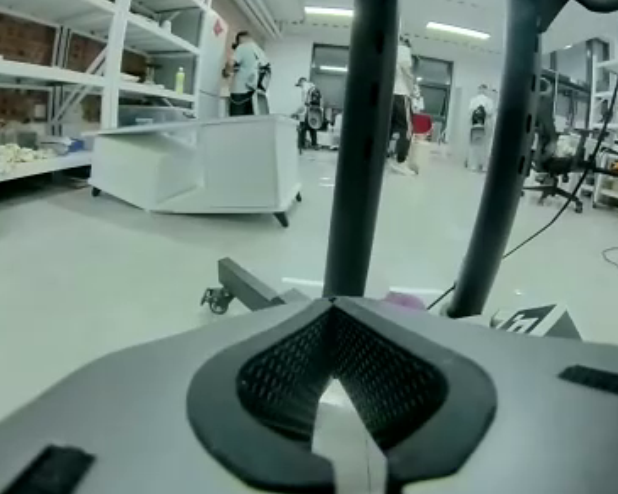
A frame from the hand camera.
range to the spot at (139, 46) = 1.51 m.
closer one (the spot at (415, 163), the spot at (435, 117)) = The spot at (415, 163).
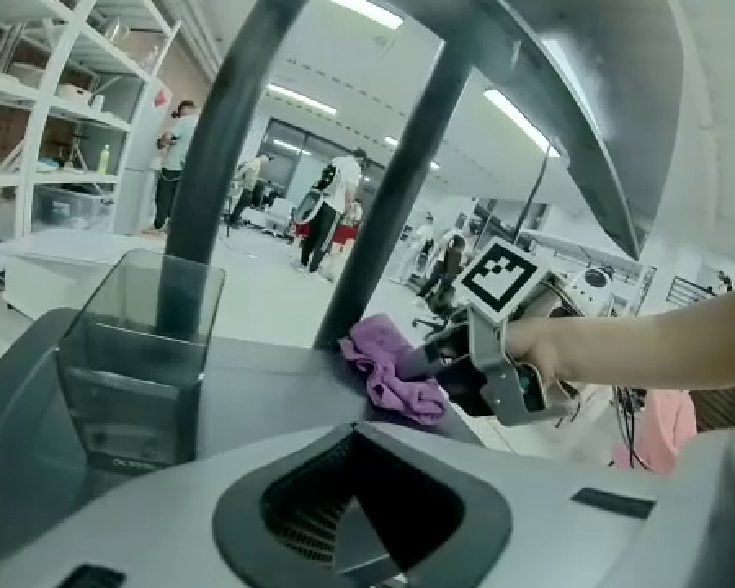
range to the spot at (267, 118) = 4.35 m.
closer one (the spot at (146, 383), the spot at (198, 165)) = The spot at (146, 383).
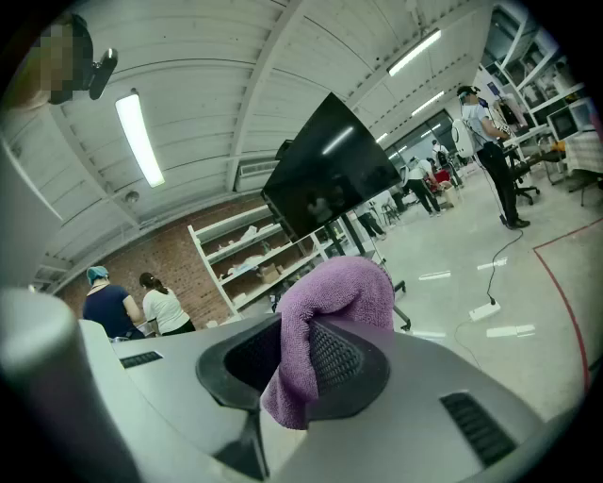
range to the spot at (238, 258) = 2.75 m.
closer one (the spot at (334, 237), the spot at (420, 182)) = The spot at (334, 237).
